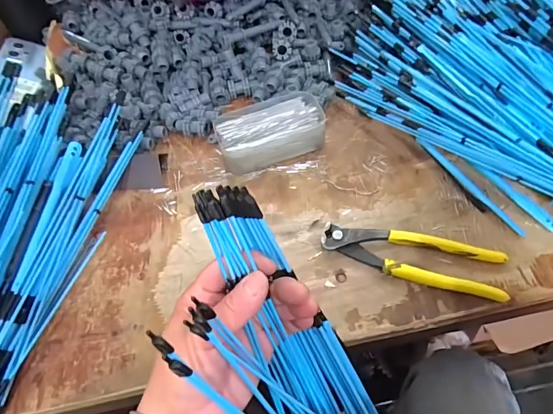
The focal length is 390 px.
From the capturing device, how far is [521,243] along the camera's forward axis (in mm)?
355

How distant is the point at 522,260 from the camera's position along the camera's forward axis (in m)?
0.346

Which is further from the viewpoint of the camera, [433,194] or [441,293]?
[433,194]

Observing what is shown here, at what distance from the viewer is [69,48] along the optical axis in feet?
1.699

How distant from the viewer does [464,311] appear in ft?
1.074

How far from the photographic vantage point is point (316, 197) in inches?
16.15

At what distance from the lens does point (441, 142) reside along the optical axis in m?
0.402

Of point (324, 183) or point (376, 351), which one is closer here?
point (324, 183)

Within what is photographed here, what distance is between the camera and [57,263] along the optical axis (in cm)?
36.3

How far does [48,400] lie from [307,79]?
0.425 meters

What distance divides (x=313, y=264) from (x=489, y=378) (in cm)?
22.9

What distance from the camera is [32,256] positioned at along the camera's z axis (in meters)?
0.351

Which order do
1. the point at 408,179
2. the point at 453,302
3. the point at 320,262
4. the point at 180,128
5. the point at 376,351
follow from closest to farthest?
the point at 453,302 → the point at 320,262 → the point at 408,179 → the point at 180,128 → the point at 376,351

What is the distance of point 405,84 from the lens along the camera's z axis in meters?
0.447

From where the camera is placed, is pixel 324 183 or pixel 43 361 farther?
pixel 324 183

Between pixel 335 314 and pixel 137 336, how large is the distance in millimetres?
172

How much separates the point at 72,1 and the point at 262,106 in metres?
0.409

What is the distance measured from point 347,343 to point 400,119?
24.9 cm

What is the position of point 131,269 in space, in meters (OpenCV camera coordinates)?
(-0.138, 0.060, 0.387)

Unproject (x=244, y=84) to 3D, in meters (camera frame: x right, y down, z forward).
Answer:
(-0.039, -0.155, 0.501)

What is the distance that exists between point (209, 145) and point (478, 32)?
33.6cm

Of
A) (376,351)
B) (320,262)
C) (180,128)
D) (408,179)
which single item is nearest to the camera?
(320,262)

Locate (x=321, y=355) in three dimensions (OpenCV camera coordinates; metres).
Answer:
(0.036, 0.118, 0.309)
